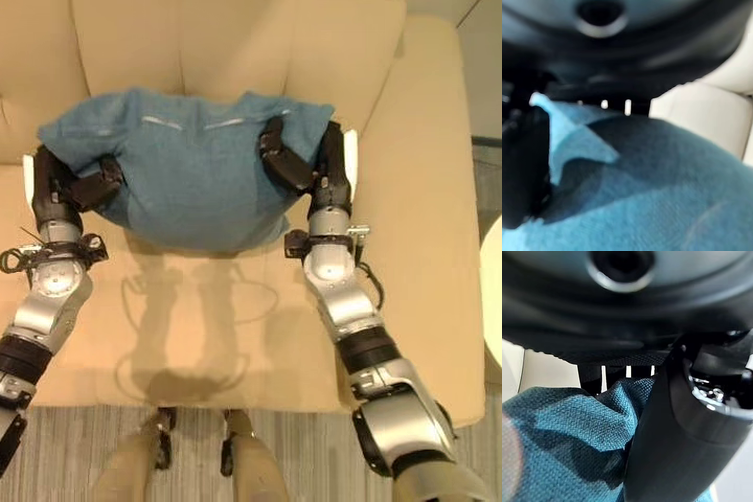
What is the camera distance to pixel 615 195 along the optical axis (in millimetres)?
98

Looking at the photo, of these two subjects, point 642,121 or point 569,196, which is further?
point 642,121

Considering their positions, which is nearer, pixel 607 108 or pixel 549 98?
pixel 549 98

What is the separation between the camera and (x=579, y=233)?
3.47 inches

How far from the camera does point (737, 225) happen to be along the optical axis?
0.309 ft

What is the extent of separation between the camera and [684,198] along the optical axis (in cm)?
10.3

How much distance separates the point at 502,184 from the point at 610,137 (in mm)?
71

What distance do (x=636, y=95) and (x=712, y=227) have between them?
0.089 m

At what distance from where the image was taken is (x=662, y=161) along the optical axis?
0.376 feet

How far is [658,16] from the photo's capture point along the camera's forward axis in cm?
4.7

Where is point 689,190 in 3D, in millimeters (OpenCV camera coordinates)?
(40, 43, 105)

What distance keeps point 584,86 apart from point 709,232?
0.350 ft

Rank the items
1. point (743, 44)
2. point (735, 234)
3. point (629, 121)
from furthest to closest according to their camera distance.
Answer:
point (743, 44) > point (629, 121) > point (735, 234)

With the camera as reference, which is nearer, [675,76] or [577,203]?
[675,76]

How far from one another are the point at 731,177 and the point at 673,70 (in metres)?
0.085

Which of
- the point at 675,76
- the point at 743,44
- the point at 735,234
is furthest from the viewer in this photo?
the point at 743,44

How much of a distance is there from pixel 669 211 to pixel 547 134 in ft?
0.281

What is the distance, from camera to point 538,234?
0.089 m

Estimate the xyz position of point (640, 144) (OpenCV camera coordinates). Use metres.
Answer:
(0.010, 0.015, 0.121)

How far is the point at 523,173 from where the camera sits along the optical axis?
0.252ft

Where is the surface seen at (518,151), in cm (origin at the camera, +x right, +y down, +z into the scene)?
(-5.0, 1.2, 6.9)

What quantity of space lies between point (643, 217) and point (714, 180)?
0.053 metres

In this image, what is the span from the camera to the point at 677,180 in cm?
10.8
